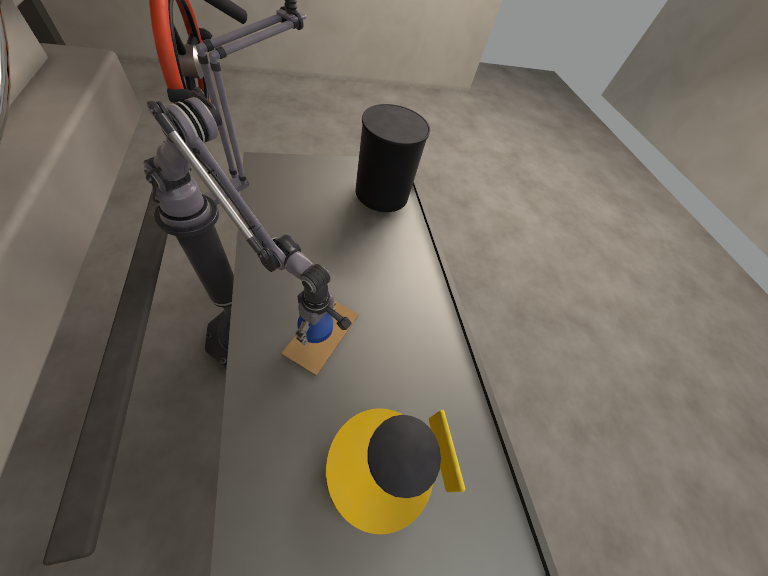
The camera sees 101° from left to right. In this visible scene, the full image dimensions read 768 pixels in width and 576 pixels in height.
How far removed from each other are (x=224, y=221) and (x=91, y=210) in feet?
3.694

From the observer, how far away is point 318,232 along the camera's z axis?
116.4 centimetres

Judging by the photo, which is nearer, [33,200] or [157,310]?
[33,200]

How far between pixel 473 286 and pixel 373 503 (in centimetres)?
166.4

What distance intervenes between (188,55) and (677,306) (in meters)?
3.327

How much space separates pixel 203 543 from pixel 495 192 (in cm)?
291.1

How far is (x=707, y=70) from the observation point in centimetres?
326.0

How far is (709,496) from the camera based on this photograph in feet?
5.357

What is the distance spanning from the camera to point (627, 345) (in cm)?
208.0

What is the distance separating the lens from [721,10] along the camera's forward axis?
3.126 meters

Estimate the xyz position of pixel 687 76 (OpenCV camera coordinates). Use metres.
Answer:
(3.306, -2.304, 3.429)

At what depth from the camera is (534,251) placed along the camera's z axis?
242.5 centimetres

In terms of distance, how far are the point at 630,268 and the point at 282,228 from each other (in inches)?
106.30

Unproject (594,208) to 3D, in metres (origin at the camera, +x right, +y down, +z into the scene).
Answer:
(1.922, -0.726, 2.874)

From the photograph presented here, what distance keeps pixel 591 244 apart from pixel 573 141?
163.3 cm

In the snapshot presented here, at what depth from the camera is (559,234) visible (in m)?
2.587

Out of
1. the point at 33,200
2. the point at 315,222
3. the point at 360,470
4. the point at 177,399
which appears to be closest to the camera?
the point at 360,470

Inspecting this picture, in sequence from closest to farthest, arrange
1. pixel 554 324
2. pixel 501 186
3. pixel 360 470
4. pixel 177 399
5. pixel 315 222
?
pixel 360 470 < pixel 315 222 < pixel 177 399 < pixel 554 324 < pixel 501 186

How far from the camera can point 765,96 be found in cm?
287.1

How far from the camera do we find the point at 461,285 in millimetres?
2120

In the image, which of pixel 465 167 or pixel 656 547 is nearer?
pixel 656 547

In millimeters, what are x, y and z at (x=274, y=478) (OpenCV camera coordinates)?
(-255, 444, 733)

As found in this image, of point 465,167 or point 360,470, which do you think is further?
point 465,167
